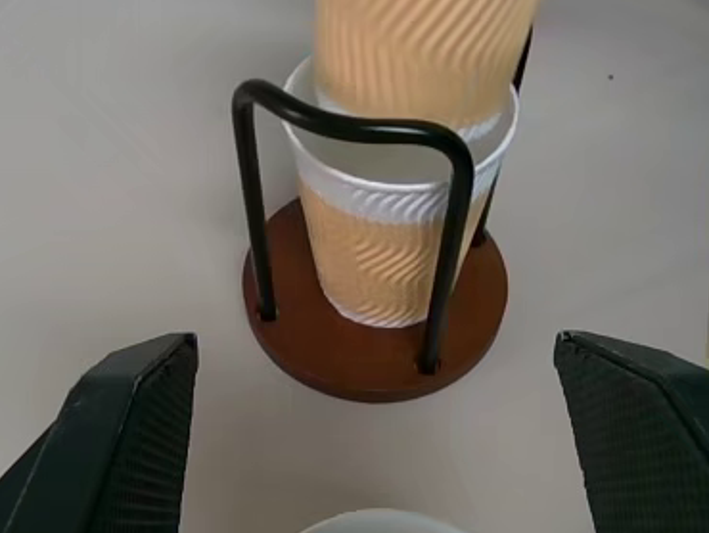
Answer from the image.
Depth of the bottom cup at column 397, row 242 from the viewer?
23.6 cm

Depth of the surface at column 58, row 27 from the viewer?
40.0 cm

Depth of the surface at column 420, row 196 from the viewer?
21.8 cm

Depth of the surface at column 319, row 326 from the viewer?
28.8 cm

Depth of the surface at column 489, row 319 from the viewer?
29.1 cm

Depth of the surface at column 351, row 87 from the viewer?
20.5 cm

